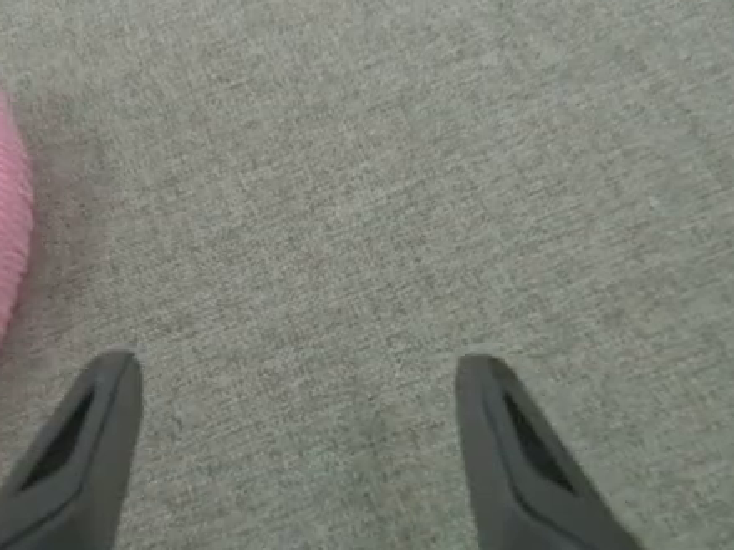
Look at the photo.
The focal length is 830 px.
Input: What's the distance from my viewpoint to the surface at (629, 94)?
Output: approximately 178mm
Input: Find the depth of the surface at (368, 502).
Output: approximately 140mm
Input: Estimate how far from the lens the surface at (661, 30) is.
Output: approximately 187mm
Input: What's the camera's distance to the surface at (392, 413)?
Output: approximately 147mm
